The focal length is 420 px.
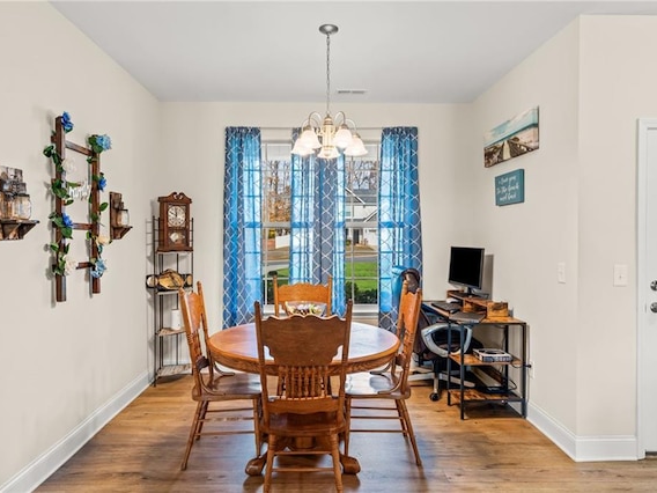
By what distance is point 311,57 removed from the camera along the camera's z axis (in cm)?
308

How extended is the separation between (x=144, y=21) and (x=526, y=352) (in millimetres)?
3442

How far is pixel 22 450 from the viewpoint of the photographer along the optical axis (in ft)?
6.92

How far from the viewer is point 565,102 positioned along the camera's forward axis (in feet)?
8.85

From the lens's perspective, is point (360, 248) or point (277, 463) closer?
point (277, 463)

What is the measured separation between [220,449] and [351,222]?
249 cm

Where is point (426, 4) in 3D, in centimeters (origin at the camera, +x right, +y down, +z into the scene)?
(55, -138, 240)

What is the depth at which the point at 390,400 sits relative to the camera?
11.2 ft

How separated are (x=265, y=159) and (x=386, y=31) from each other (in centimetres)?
195

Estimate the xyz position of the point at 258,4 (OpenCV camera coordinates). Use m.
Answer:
(-0.40, -1.38, 2.37)

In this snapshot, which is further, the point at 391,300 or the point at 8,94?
the point at 391,300

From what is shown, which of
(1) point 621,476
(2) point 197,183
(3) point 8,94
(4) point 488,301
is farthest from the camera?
(2) point 197,183

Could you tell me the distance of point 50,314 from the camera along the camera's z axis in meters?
2.35

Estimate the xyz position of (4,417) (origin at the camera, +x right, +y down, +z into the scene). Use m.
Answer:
(-1.58, 0.83, 1.98)

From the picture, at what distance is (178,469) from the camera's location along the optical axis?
2.38 m

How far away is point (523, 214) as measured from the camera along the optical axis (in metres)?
3.22

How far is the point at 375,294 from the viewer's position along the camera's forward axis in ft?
14.6

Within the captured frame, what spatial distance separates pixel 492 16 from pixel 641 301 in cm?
194

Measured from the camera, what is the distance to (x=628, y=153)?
2573 mm

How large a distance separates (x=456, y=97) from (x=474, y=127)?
1.13 feet

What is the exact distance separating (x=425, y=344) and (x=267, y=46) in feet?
8.69

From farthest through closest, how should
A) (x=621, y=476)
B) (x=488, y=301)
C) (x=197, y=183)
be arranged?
1. (x=197, y=183)
2. (x=488, y=301)
3. (x=621, y=476)

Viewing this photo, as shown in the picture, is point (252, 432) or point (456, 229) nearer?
point (252, 432)
